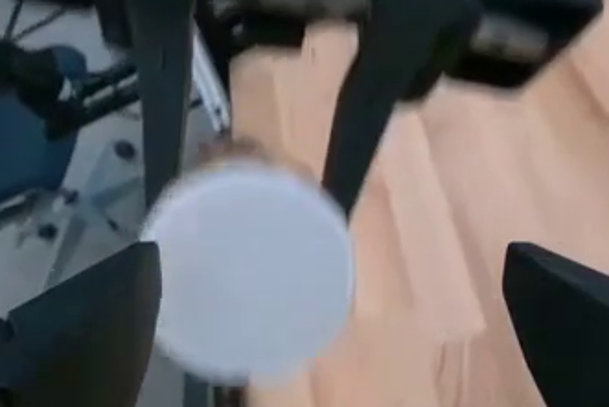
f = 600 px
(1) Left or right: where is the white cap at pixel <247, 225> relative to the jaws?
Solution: Horizontally, the white cap at pixel <247, 225> is offset from the gripper to the left.
